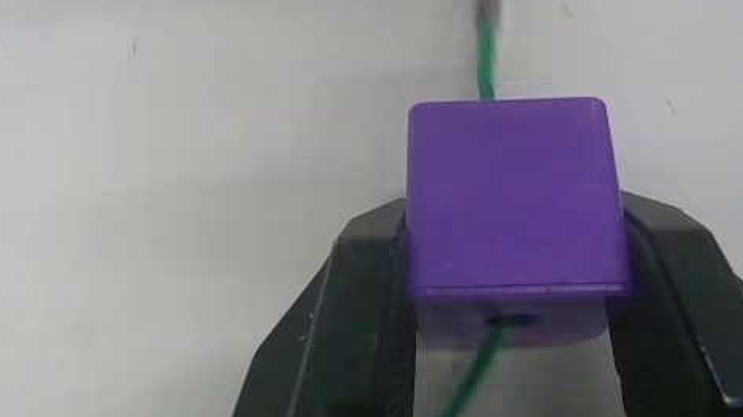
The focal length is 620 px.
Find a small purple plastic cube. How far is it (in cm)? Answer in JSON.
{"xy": [512, 199], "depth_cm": 8.1}
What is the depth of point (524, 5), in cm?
12.8
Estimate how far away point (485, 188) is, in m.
0.082
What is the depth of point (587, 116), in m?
0.087
